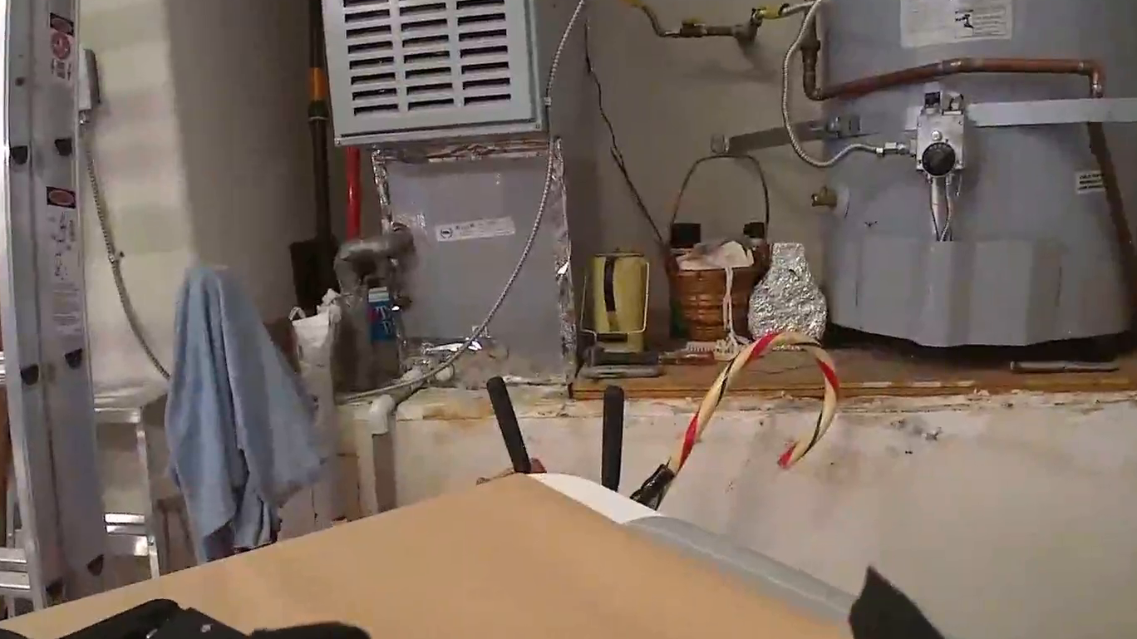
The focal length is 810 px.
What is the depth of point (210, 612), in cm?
37.1
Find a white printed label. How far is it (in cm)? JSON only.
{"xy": [490, 224], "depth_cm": 150.0}
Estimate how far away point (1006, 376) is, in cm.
138.4
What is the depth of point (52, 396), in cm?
107.8
